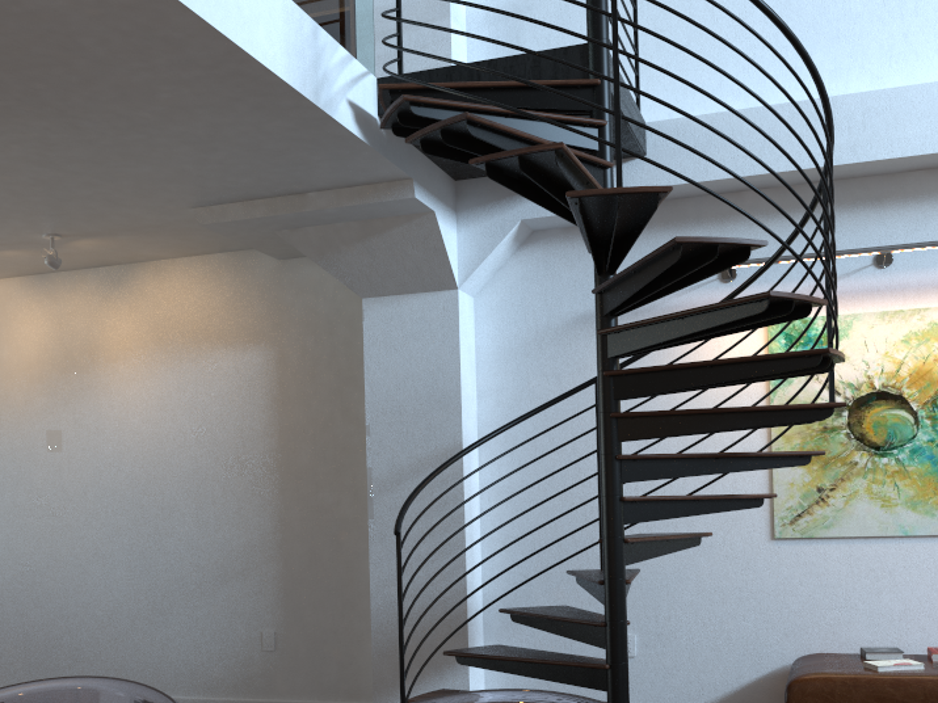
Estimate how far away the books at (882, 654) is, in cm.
595.4
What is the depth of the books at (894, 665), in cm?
556.0
